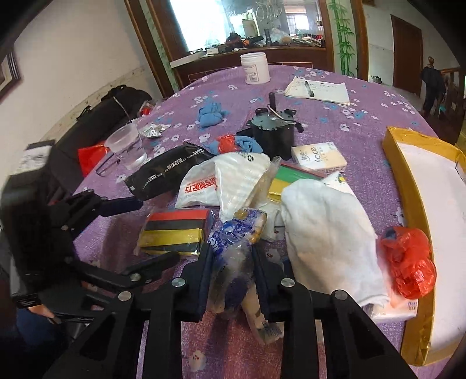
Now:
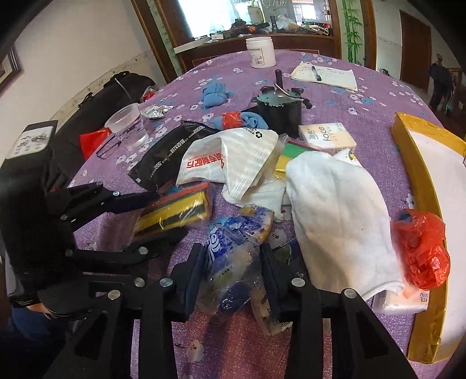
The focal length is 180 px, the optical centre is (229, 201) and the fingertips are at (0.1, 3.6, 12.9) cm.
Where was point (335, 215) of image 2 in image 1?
[325, 239]
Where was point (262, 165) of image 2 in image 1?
[254, 187]
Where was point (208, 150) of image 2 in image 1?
[204, 174]
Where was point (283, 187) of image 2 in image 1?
[276, 210]
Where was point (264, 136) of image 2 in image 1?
[255, 159]
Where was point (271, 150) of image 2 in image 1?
[262, 173]
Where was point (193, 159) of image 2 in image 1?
[191, 184]
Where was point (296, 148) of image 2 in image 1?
[288, 171]
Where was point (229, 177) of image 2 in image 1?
[223, 199]
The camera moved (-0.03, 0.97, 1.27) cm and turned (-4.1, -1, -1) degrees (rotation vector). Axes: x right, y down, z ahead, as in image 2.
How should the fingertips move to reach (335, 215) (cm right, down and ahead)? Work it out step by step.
Same point in image 1: (325, 239)
Lens distortion: too large to triangulate
Estimated depth: about 9.2 cm
Right of the camera: about 6.2 cm
Down from the camera: about 0.8 cm
Offset = (right, down, depth) - fingertips = (6.2, 0.8, 9.2) - (0.1, 3.6, 12.9) = (6.1, -2.8, -3.7) cm
If I closed now, would that point be between the fingertips? no
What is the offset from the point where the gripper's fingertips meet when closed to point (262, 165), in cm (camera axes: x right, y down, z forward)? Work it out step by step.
Same point in image 1: (254, 187)
Lens distortion: too large to triangulate
Estimated depth: about 14.2 cm
Right of the camera = (x - centre x) * depth / focal length = (262 - 229) * 14.2 / 180 = 2.6 cm
Down from the camera = (y - centre y) * depth / focal length = (165 - 201) * 14.2 / 180 = -2.8 cm
Offset = (right, down, depth) - fingertips = (2.6, -2.8, 14.2) - (0.1, 3.6, 12.9) = (2.5, -6.4, 1.3) cm
If I closed now, would that point be between the fingertips? no
